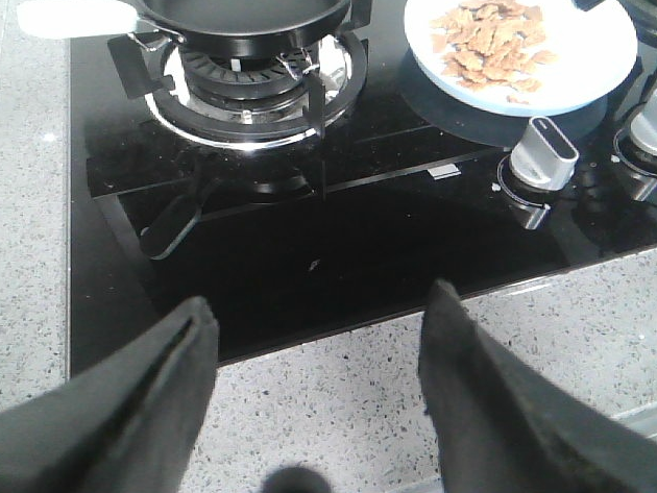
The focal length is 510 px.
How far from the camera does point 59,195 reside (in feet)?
1.171

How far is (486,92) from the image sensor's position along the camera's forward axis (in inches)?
15.63

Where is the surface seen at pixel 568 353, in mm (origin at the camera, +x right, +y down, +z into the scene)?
(134, 60, 291)

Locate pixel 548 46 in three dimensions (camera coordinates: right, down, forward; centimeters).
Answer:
(18.7, -17.1, 43.1)

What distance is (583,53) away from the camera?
0.420m

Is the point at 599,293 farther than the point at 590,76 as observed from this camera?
No

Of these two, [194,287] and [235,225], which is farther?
[235,225]

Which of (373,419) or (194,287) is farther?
(194,287)

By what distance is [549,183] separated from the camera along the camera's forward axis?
34.0 cm

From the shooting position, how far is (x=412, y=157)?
0.372m

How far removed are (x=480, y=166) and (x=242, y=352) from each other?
0.211m

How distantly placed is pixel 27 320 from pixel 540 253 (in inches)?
12.35

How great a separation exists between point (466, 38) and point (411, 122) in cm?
9.9

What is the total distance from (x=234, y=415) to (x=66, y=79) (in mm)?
323

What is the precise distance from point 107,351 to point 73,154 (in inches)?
6.47

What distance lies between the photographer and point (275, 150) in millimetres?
375

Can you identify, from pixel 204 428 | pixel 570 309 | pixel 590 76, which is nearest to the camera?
pixel 204 428

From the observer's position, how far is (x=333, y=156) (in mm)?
372

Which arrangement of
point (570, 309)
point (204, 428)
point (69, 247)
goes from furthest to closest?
point (69, 247) > point (570, 309) > point (204, 428)

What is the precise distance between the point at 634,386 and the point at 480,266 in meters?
0.102

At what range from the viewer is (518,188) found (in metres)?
0.355

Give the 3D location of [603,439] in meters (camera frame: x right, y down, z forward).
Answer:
(0.035, 0.025, 0.068)

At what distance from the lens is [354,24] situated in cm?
44.0
